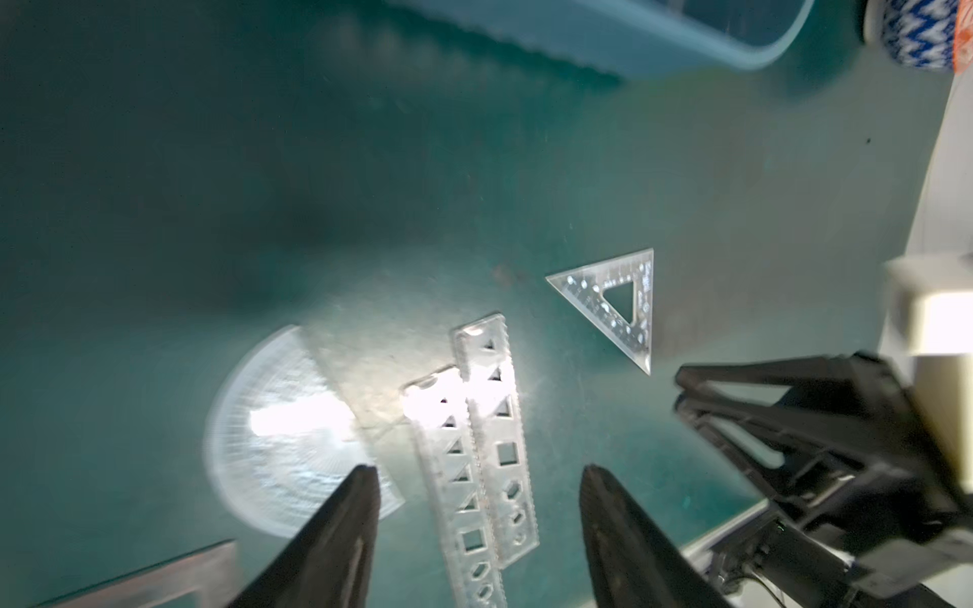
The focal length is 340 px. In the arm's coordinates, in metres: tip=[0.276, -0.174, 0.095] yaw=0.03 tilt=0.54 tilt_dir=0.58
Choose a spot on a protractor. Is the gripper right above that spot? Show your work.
Protractor: pixel (274, 447)
Spot straight below the gripper: (406, 374)
Gap right in the picture ≈ -0.058 m
Gap up in the picture ≈ -0.020 m
Picture right, in the arm's axes = (cos(yaw), sin(yaw)) = (cos(0.03), sin(0.03)) = (1.000, 0.030)
Picture up, in the arm's axes = (-sin(yaw), cos(yaw)) = (-0.030, 1.000)
Move = gap right · picture right + gap up · picture up = -0.058 · (1.000, 0.030) + (-0.020) · (-0.030, 1.000) = (-0.057, -0.022) m
Target = tip + move = (0.276, -0.174) + (-0.057, -0.022) = (0.219, -0.196) m
Distance to move = √((-0.057)² + (-0.022)²) = 0.061 m
Lined up (within 0.02 m)? 0.061 ≥ 0.02, so no
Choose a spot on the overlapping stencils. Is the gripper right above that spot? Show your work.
Overlapping stencils: pixel (495, 428)
Spot straight below the gripper: (406, 374)
Gap right in the picture ≈ 0.051 m
Gap up in the picture ≈ -0.041 m
Picture right, in the arm's axes = (cos(yaw), sin(yaw)) = (cos(0.03), sin(0.03)) = (1.000, 0.030)
Picture up, in the arm's axes = (-sin(yaw), cos(yaw)) = (-0.030, 1.000)
Move = gap right · picture right + gap up · picture up = 0.051 · (1.000, 0.030) + (-0.041) · (-0.030, 1.000) = (0.052, -0.039) m
Target = tip + move = (0.276, -0.174) + (0.052, -0.039) = (0.328, -0.213) m
Distance to move = √(0.052² + (-0.039)²) = 0.065 m
Lined up (within 0.02 m)? 0.065 ≥ 0.02, so no
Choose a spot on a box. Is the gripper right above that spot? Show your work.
Box: pixel (710, 36)
Spot straight below the gripper: (406, 374)
Gap right in the picture ≈ 0.099 m
Gap up in the picture ≈ 0.130 m
Picture right, in the arm's axes = (cos(yaw), sin(yaw)) = (cos(0.03), sin(0.03)) = (1.000, 0.030)
Picture up, in the arm's axes = (-sin(yaw), cos(yaw)) = (-0.030, 1.000)
Move = gap right · picture right + gap up · picture up = 0.099 · (1.000, 0.030) + 0.130 · (-0.030, 1.000) = (0.095, 0.133) m
Target = tip + move = (0.276, -0.174) + (0.095, 0.133) = (0.371, -0.041) m
Distance to move = √(0.095² + 0.133²) = 0.163 m
Lined up (within 0.02 m)? 0.163 ≥ 0.02, so no
